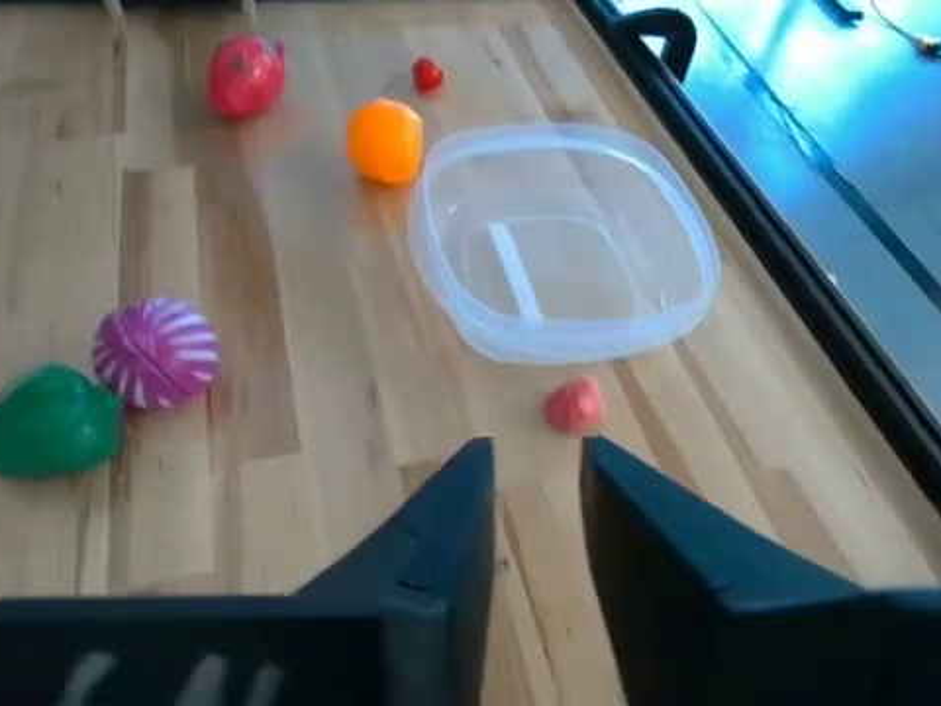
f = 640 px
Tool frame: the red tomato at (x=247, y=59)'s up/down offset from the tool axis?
Up by 95 mm
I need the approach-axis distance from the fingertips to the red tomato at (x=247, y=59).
Approx. 385 mm
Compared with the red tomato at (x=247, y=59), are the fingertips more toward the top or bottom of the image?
Bottom
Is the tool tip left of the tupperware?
Yes
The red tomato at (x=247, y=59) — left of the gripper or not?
Yes
